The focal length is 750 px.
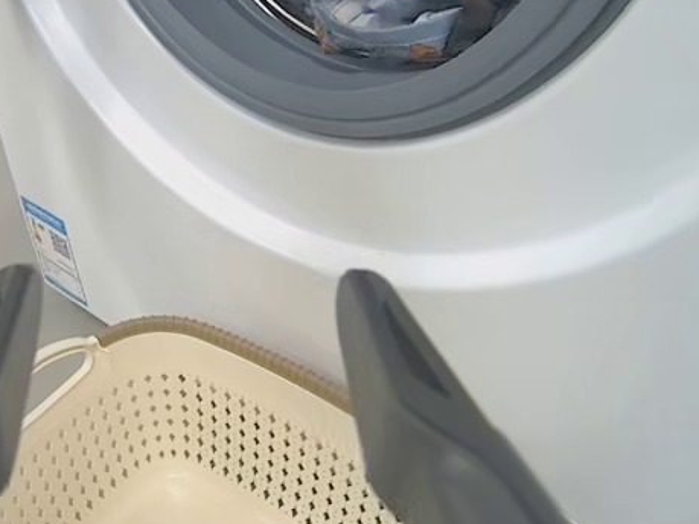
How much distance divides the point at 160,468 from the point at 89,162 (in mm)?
242

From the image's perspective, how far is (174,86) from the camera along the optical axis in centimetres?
45.4

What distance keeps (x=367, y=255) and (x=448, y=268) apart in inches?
2.07

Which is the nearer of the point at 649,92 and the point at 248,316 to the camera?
the point at 649,92

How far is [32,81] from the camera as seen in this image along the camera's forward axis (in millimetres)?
508

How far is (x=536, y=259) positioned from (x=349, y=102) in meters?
0.115

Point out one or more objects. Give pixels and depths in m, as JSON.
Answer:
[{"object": "blue label", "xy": [57, 249], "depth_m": 0.640}]

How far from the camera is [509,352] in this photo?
398 millimetres

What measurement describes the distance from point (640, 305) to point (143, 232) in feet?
1.075

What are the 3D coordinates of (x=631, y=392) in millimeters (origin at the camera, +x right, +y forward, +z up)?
(119, 371, -55)

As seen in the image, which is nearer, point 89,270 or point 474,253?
point 474,253

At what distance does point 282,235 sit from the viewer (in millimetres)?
460

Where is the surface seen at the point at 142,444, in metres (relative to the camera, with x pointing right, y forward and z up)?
(-0.155, 0.566, -0.139)

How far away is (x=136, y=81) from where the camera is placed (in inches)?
18.42

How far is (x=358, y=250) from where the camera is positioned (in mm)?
440

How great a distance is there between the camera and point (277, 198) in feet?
1.496

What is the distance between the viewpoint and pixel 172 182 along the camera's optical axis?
481 mm
